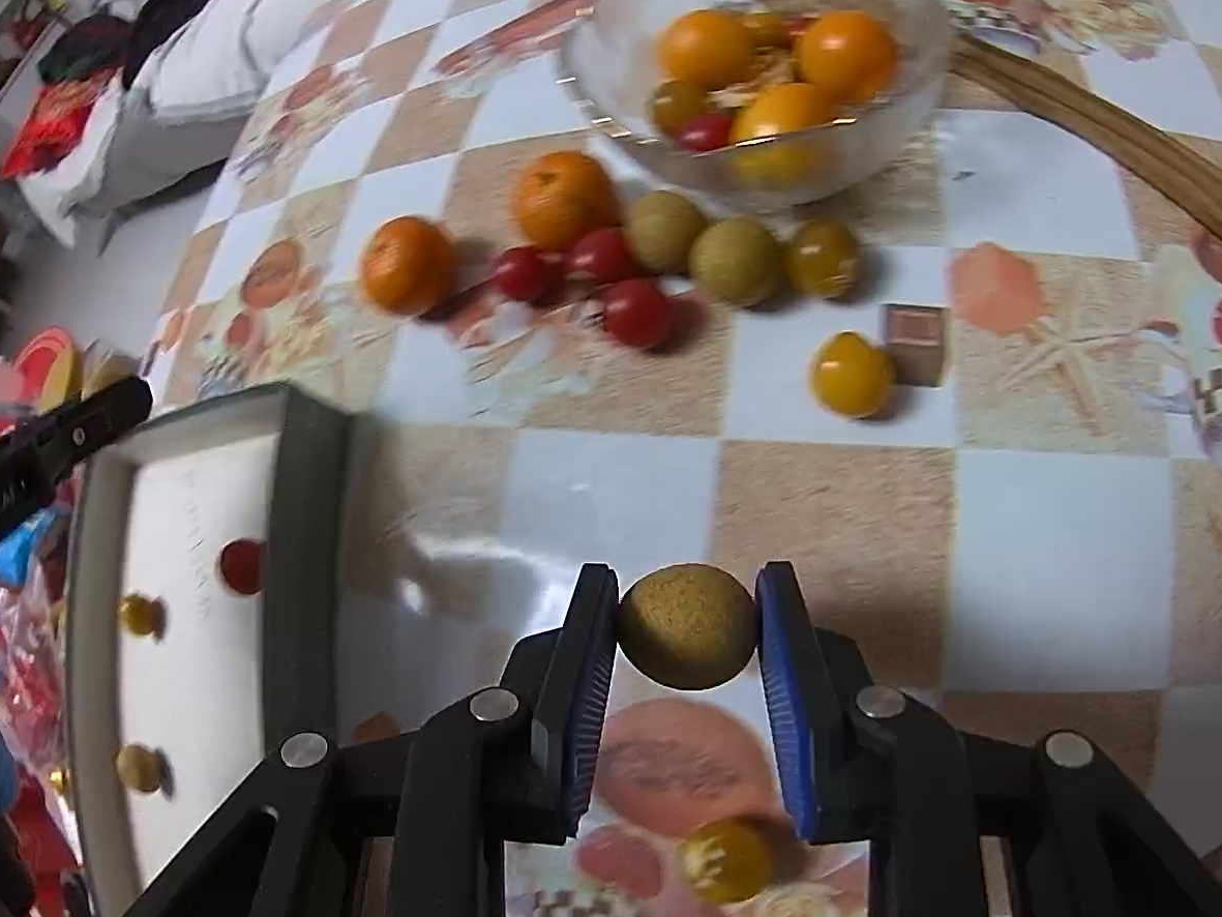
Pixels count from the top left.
- Does the tan round fruit located at [736, 261] measure narrower than 4.2 centimeters?
= yes
- Given the location of the long curved wooden strip located at [1143, 149], what camera-frame translation (left/right, up/down, forward/back) would bring the tan round fruit located at [736, 261] to it? I need it in cm. Count left and up and forward as positive.
= -14.2, 4.8, -1.5
- Horizontal direction for moving the long curved wooden strip to the red tomato located at [637, 308]? (left/right)
= left
- Does the red tomato located at [637, 308] measure under 5 centimeters across?
= yes
- For moving the red tomato located at [637, 308] to the long curved wooden strip, state the direction in the image: up or down.
= up
